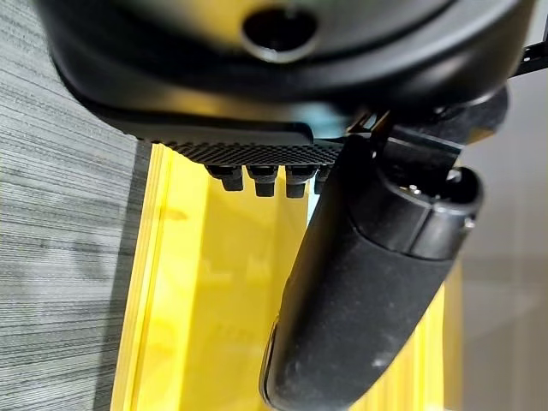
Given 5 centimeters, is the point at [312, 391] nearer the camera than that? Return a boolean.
false

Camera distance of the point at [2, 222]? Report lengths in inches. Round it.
16 inches

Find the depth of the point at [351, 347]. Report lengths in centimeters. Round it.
7 centimeters

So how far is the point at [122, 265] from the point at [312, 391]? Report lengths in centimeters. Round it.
56 centimeters

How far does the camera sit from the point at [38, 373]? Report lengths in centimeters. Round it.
41 centimeters

